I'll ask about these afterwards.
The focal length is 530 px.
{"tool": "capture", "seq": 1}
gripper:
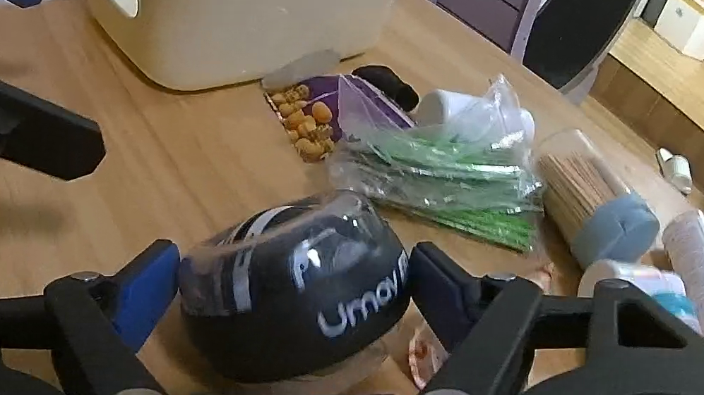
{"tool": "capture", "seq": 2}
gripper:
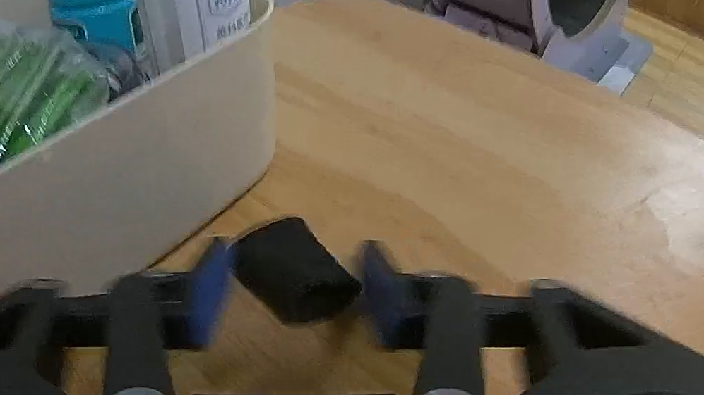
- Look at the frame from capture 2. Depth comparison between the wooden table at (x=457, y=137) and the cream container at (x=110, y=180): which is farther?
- My answer is the wooden table.
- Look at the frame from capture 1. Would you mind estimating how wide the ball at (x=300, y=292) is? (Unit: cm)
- 6.2cm
